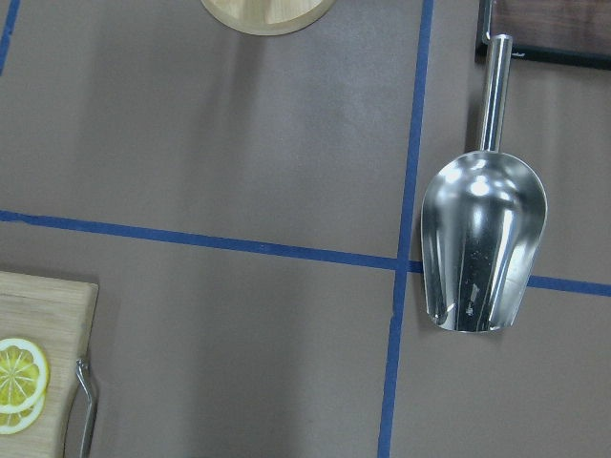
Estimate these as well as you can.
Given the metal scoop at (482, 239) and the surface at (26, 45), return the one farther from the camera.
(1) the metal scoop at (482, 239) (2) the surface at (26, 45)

(2)

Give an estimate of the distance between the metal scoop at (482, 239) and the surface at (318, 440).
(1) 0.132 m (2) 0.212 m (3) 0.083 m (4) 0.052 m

(2)

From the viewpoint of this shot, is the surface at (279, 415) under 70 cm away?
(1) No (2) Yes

(2)

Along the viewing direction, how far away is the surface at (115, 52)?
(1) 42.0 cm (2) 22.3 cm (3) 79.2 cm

(1)

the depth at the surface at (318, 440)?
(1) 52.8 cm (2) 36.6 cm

(2)

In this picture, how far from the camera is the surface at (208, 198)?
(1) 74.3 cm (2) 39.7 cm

(2)

